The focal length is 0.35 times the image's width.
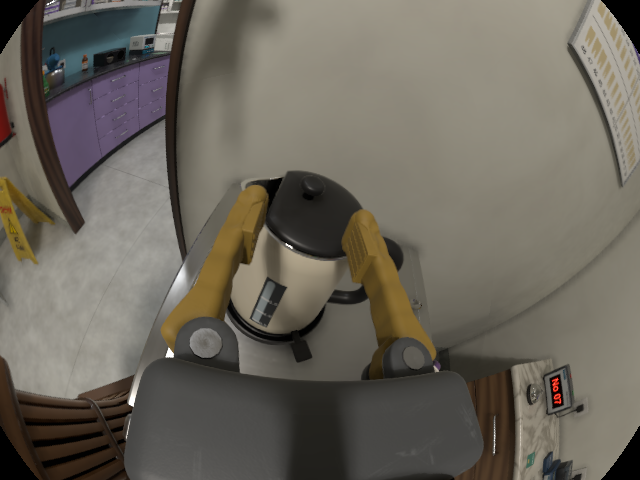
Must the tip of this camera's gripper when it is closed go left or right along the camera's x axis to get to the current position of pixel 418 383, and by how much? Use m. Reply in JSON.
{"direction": "right", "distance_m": 0.033}

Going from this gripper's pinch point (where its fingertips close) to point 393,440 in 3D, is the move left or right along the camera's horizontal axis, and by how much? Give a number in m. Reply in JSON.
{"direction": "right", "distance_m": 0.023}

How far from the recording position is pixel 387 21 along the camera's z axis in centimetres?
22.6

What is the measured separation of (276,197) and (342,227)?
6.8cm

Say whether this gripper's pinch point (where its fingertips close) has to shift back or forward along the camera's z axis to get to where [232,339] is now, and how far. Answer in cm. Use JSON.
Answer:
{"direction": "back", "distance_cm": 8.2}

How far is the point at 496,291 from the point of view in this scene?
0.75 m

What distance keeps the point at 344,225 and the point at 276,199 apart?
0.224ft

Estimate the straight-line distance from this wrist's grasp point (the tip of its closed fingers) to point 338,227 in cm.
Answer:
7.4

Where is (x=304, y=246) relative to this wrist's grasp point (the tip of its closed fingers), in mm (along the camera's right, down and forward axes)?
(-5, 18, 47)

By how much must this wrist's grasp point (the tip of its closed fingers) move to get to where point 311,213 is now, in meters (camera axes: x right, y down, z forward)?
(0.000, -0.011, 0.066)

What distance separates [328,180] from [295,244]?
0.10 m

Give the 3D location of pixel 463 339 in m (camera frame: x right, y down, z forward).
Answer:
(0.993, 0.689, 1.213)

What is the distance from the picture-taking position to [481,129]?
1.088 feet

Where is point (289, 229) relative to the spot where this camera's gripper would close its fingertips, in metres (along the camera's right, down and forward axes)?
(-0.018, 0.004, 0.049)

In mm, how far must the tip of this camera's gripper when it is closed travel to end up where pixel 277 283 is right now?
105

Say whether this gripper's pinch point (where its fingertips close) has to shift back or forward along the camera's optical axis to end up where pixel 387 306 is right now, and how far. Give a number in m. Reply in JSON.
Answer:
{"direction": "back", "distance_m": 0.048}

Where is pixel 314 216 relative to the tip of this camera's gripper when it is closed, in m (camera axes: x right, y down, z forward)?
(0.003, -0.009, 0.065)

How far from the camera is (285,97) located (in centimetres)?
35.4

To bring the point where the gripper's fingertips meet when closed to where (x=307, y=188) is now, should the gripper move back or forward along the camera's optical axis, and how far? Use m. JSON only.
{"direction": "forward", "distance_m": 0.059}

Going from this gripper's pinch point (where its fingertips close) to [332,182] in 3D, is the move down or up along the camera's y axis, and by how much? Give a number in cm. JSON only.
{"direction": "up", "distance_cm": 5.4}
